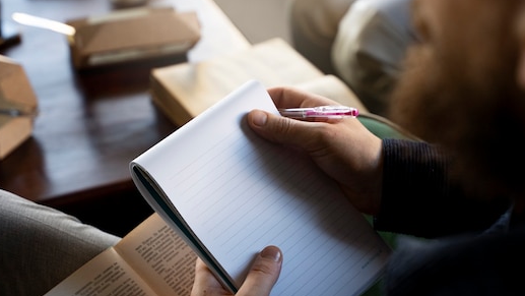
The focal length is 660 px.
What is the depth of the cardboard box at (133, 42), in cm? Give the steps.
Endpoints: (69, 44), (200, 24)
Real size ~ 23.5 cm
Size in the image = sqrt((200 - 69)**2 + (44 - 24)**2) = 133 px
Depth = focal length * real size / size in the image = 660 * 23.5 / 133 = 116.6 cm
